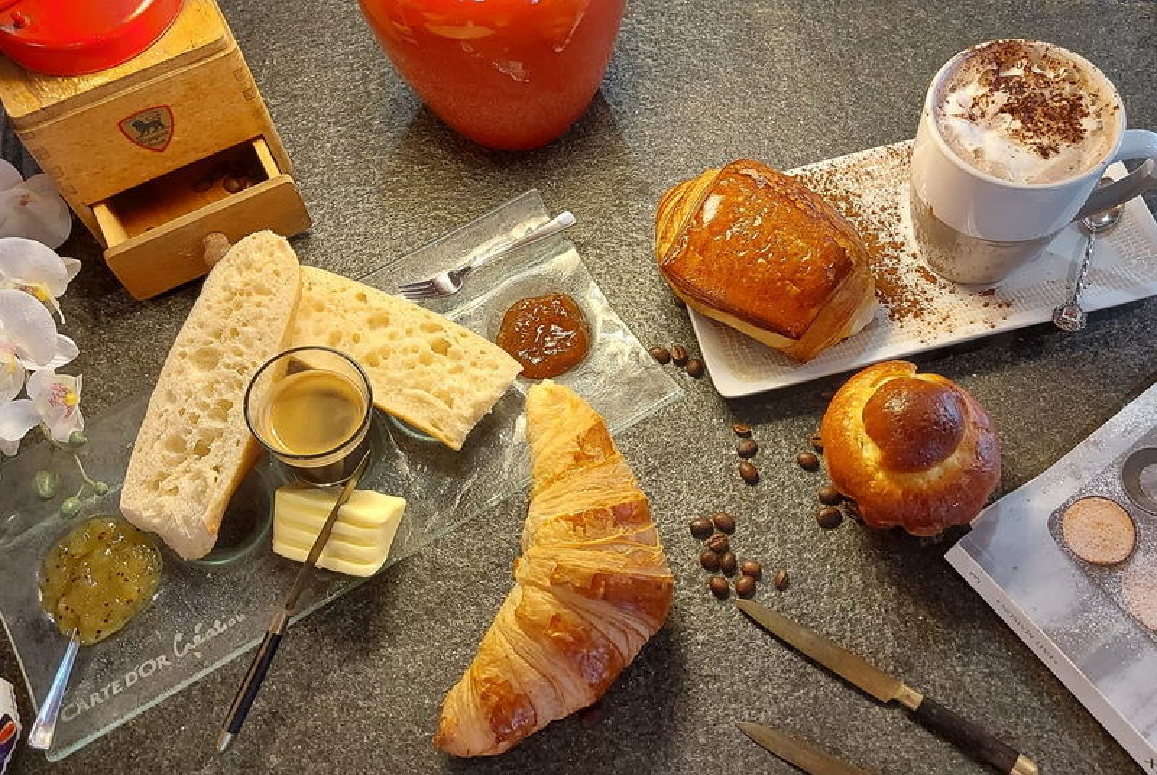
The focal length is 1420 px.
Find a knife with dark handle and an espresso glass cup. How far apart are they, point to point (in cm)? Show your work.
Knife with dark handle: at (281, 621), depth ≈ 58.6 cm
Espresso glass cup: at (311, 412), depth ≈ 61.1 cm
Difference across the image ≈ 8.6 cm
Depth difference = 61.1 - 58.6 = 2.5 cm
Straight-line distance = √(difference across the image² + depth difference²) = √(8.6² + 2.5²) = 9.0 cm
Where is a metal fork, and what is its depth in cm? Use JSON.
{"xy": [460, 273], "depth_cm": 67.1}
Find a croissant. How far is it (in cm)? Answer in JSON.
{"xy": [564, 586], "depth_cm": 55.4}
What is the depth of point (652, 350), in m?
0.67
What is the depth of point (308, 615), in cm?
61.4
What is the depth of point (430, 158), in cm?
72.3
